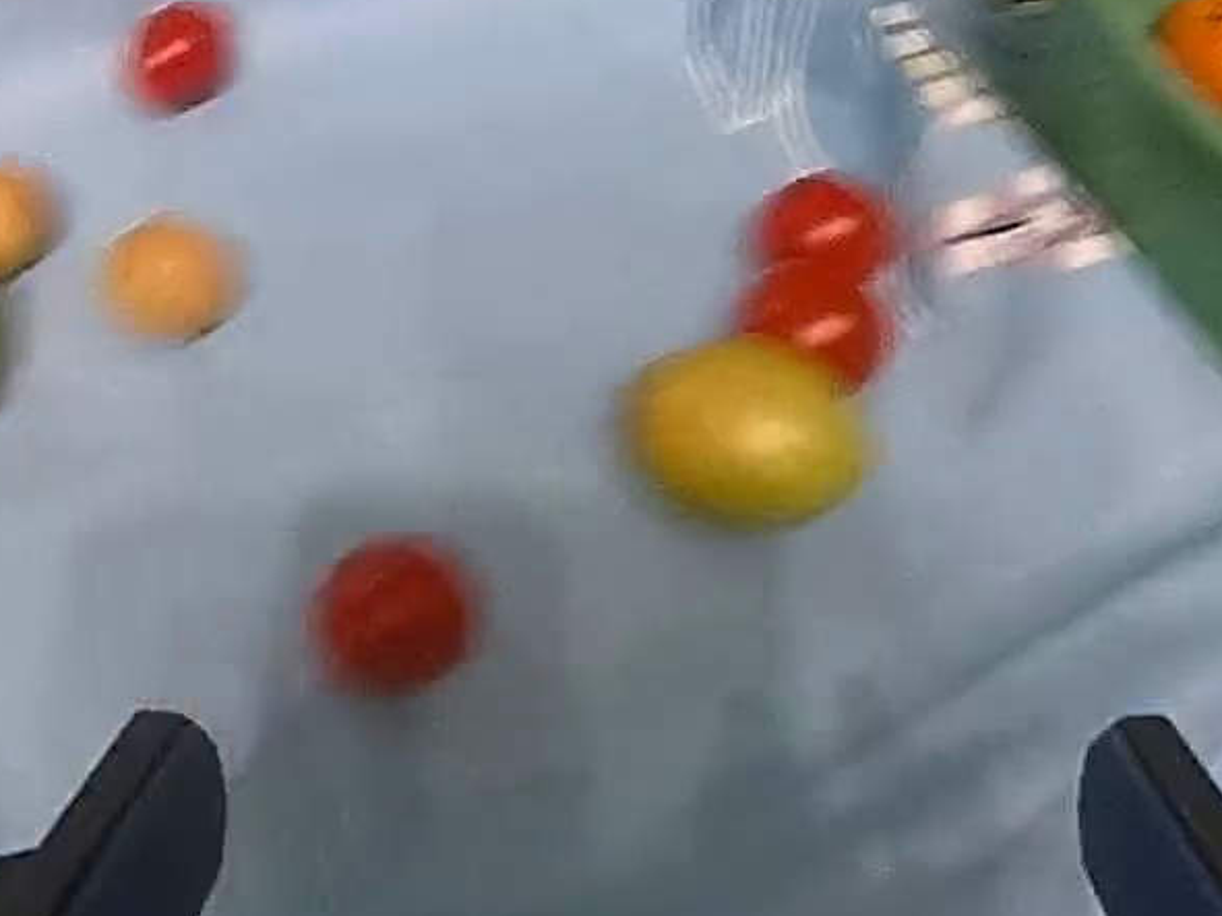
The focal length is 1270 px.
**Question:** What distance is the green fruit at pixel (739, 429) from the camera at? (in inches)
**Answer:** 9.0 inches.

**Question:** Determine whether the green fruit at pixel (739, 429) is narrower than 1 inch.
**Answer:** No.

